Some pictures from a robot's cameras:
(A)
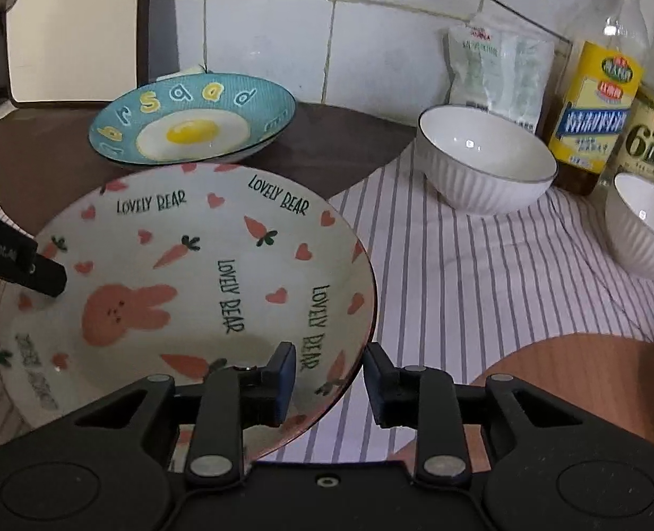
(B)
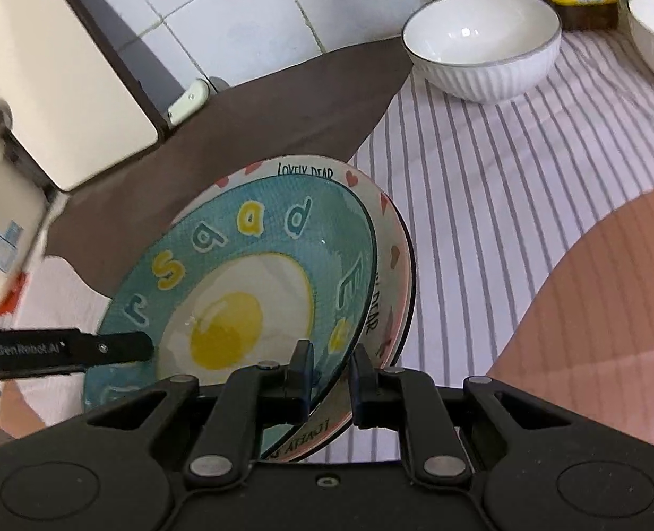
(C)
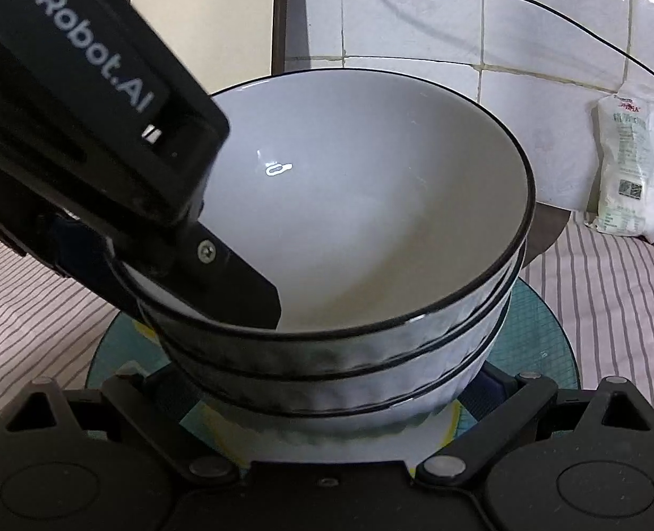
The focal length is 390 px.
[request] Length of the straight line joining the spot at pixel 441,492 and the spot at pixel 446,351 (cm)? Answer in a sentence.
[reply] A straight line from the spot at pixel 441,492 to the spot at pixel 446,351 would be 3.0 cm long.
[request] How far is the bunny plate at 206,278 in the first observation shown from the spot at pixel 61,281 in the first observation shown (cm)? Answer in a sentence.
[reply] Taking depth into account, the bunny plate at 206,278 in the first observation shown and the spot at pixel 61,281 in the first observation shown are 8.5 cm apart.
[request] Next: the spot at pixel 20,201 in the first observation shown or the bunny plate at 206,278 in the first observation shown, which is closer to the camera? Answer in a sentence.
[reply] Of the two, the spot at pixel 20,201 in the first observation shown and the bunny plate at 206,278 in the first observation shown, the one nearest the camera is the bunny plate at 206,278 in the first observation shown.
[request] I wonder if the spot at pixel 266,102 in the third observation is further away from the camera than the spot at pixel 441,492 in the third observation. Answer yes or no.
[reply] yes
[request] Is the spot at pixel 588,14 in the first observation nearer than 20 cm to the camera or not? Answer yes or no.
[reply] no
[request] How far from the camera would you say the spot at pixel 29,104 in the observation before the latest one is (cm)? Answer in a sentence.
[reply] The camera sees the spot at pixel 29,104 in the observation before the latest one at a depth of 40.4 cm.
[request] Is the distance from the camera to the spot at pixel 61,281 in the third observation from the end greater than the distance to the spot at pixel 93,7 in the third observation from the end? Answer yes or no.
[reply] no
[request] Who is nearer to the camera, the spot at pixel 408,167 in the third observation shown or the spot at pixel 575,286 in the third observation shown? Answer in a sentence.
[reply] Between the spot at pixel 408,167 in the third observation shown and the spot at pixel 575,286 in the third observation shown, the one more in the foreground is the spot at pixel 408,167 in the third observation shown.
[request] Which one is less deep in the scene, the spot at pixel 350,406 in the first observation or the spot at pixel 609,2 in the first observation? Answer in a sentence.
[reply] Of the spot at pixel 350,406 in the first observation and the spot at pixel 609,2 in the first observation, the one in front from the camera's view is the spot at pixel 350,406 in the first observation.
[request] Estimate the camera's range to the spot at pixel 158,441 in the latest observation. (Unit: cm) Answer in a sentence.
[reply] The spot at pixel 158,441 in the latest observation sits 6.2 cm from the camera.
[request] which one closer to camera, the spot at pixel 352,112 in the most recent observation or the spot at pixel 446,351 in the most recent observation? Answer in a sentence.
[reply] Comparing the spot at pixel 352,112 in the most recent observation and the spot at pixel 446,351 in the most recent observation, the smaller distance from the camera belongs to the spot at pixel 446,351 in the most recent observation.
